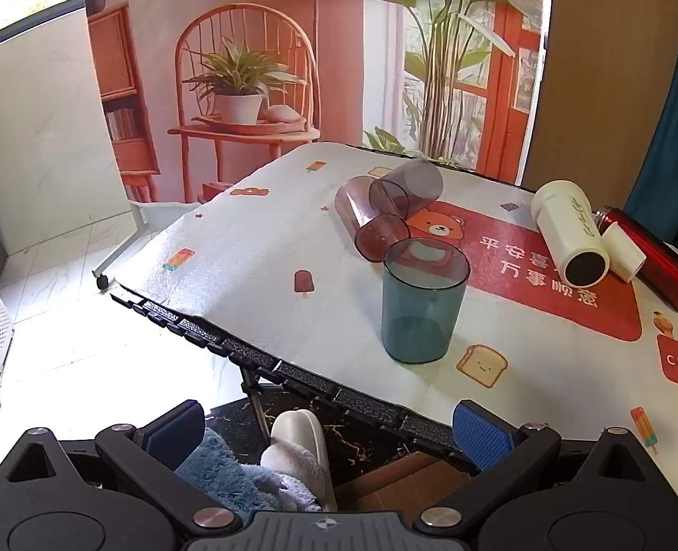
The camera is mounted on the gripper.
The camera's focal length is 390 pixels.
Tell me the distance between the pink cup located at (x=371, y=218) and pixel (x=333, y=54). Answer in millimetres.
Straight line: 603 millimetres.
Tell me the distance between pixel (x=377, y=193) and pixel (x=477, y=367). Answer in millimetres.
Straight line: 232 millimetres.
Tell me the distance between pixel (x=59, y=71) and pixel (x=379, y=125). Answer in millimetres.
Straight line: 1352 millimetres.
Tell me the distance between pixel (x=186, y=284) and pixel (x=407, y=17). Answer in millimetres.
Straight line: 726 millimetres.
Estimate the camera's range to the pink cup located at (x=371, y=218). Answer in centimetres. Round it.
Roughly 42 centimetres from the viewpoint.
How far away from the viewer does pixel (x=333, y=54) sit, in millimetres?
That's 808 millimetres.
